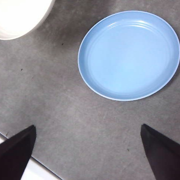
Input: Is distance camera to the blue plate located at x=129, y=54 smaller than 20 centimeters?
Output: no
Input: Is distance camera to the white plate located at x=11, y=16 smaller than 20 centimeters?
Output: no
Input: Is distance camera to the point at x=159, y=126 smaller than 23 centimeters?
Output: no
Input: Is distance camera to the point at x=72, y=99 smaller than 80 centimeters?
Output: yes
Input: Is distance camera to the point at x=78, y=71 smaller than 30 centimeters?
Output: no
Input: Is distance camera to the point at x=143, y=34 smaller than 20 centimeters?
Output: no
